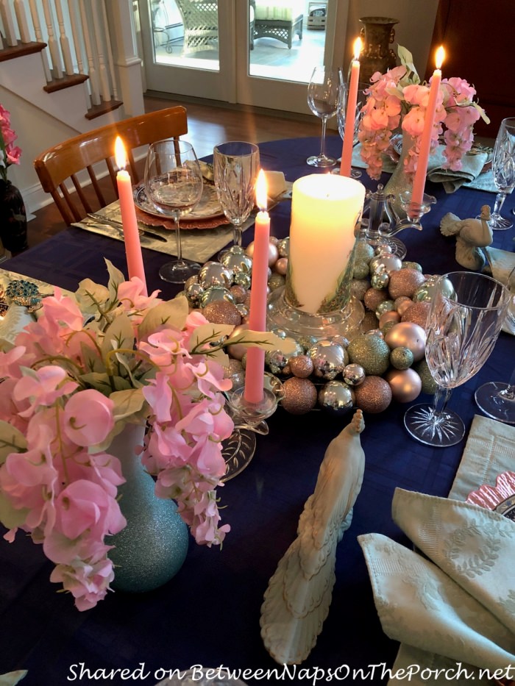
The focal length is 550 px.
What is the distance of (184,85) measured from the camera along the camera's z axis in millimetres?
4184

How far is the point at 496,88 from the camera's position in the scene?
3.04 m

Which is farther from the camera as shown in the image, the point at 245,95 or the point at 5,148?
the point at 245,95

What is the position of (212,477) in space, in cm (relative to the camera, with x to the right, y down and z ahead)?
(-3, 9, 38)

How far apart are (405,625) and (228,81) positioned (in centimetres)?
414

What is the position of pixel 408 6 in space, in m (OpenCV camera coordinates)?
(0.90, -1.99, 3.29)

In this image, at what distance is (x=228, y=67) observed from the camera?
3.92m

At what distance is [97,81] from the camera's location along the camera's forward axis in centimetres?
302

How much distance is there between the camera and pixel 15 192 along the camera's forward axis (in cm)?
220

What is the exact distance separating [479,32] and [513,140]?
2.36 meters

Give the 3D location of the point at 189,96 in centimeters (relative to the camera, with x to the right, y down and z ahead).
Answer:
(-52, -188, 423)

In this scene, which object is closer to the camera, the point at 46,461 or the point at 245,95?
the point at 46,461

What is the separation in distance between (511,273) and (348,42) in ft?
10.6

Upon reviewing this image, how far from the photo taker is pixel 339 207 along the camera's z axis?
66cm

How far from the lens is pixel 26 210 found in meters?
2.66

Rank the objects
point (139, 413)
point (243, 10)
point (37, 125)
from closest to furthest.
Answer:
point (139, 413) → point (37, 125) → point (243, 10)

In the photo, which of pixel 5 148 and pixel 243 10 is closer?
pixel 5 148

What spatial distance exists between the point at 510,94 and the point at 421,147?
2649 mm

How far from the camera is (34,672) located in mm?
449

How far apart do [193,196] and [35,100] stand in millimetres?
2101

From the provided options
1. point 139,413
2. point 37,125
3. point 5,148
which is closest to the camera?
point 139,413

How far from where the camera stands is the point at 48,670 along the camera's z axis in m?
0.45

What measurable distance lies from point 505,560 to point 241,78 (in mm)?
4065
